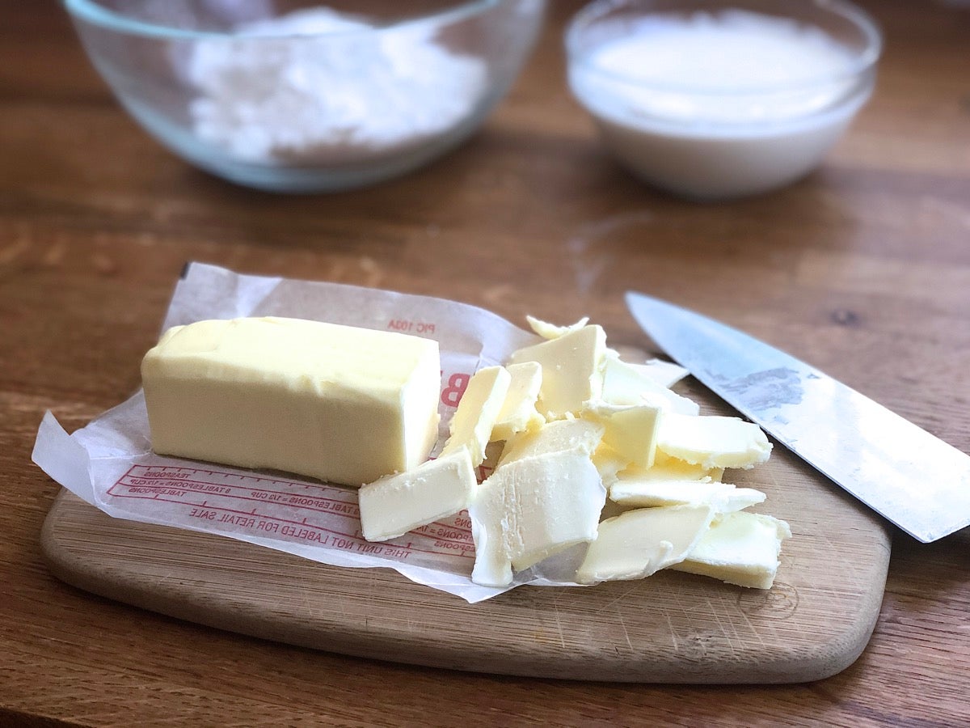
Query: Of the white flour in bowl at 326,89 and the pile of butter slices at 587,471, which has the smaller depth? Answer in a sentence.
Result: Weighing the white flour in bowl at 326,89 against the pile of butter slices at 587,471 for camera distance, the nearer is the pile of butter slices.
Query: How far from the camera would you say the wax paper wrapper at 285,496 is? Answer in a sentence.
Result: In this image, the depth of the wax paper wrapper at 285,496 is roughly 0.406m.
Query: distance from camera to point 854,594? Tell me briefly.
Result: From the viewpoint of this photo, point 854,594 is 0.373m away.
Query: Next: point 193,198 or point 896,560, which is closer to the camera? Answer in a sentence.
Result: Of point 193,198 and point 896,560, the one in front from the camera's view is point 896,560.
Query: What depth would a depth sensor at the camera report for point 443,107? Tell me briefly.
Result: The scene depth at point 443,107 is 0.563m.
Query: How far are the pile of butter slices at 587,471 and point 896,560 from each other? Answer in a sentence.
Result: A string stretched from the pile of butter slices at 587,471 to point 896,560 would measure 0.093m.
